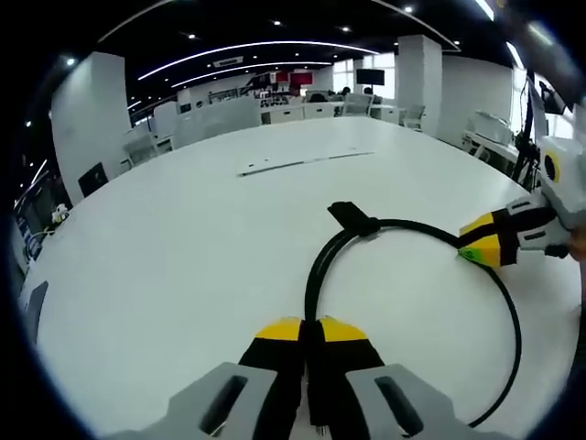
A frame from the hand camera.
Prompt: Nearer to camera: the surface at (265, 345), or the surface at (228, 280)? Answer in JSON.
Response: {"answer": "surface at (265, 345)"}

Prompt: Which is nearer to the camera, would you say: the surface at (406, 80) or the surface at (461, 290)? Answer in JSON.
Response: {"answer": "surface at (461, 290)"}

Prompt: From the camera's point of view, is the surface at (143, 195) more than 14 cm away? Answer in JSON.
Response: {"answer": true}

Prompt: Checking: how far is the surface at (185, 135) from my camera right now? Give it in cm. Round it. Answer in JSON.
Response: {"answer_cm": 77}

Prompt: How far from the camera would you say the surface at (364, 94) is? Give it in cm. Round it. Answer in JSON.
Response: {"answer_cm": 210}

